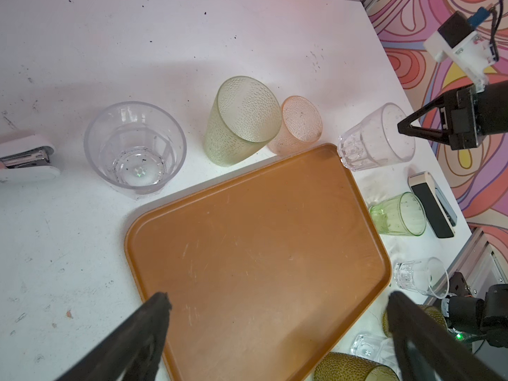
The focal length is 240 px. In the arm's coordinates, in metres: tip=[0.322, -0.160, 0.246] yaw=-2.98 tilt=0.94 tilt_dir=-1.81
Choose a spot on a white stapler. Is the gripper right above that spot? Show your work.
White stapler: at (13, 161)
Spot straight below the gripper: (184, 284)
Gap right in the image ~ -0.174 m
Gap up in the image ~ 0.106 m
Image right, in the arm's axes = (cos(yaw), sin(yaw)) = (cos(-2.98), sin(-2.98)) = (-0.987, -0.161)
Image up, in the arm's axes = (-sin(yaw), cos(yaw)) = (0.161, -0.987)
Move = gap right * image right + gap up * image up = -0.174 * (-0.987, -0.161) + 0.106 * (0.161, -0.987) = (0.189, -0.077) m
Target = tip + move = (0.322, -0.160) + (0.189, -0.077) = (0.511, -0.237) m
Distance to move = sqrt(0.189**2 + (-0.077)**2) = 0.204 m
Lined up (within 0.02 m)? 0.204 >= 0.02, so no
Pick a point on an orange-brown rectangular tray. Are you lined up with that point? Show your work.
Orange-brown rectangular tray: at (263, 253)
Spot straight below the gripper: (184, 284)
Gap right in the image ~ 0.103 m
Gap up in the image ~ 0.037 m
Image right, in the arm's axes = (cos(yaw), sin(yaw)) = (cos(-2.98), sin(-2.98)) = (-0.987, -0.161)
Image up, in the arm's axes = (-sin(yaw), cos(yaw)) = (0.161, -0.987)
Move = gap right * image right + gap up * image up = 0.103 * (-0.987, -0.161) + 0.037 * (0.161, -0.987) = (-0.096, -0.053) m
Target = tip + move = (0.322, -0.160) + (-0.096, -0.053) = (0.226, -0.213) m
Distance to move = sqrt((-0.096)**2 + (-0.053)**2) = 0.110 m
Lined up (within 0.02 m)? 0.110 >= 0.02, so no
